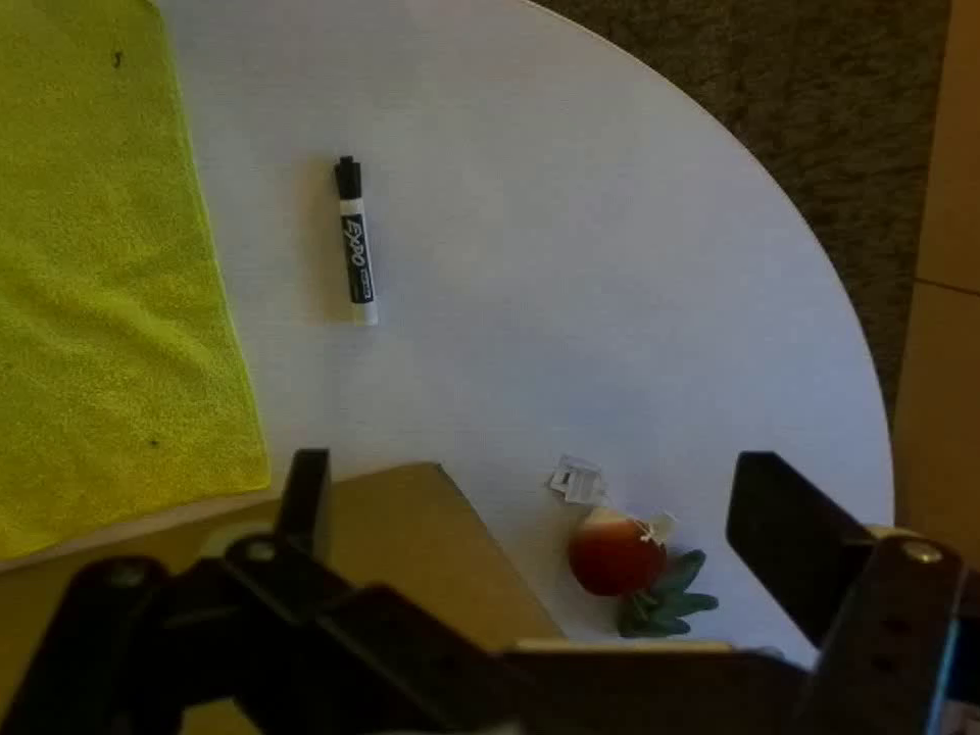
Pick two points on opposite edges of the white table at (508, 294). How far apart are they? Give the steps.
True size: about 35.0 cm
Edge pixels: (420, 459), (634, 60)
Apparent size = sqrt((634 - 420)^2 + (459 - 60)^2) = 453 px
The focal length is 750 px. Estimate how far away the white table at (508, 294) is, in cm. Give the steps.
Distance = focal length * true size / apparent size = 750 * 35.0 / 453 = 57.9 cm
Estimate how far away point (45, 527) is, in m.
0.567
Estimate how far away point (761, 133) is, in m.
1.260
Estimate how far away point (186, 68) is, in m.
0.483
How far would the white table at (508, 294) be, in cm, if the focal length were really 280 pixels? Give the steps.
Distance = focal length * true size / apparent size = 280 * 35.0 / 453 = 21.6 cm
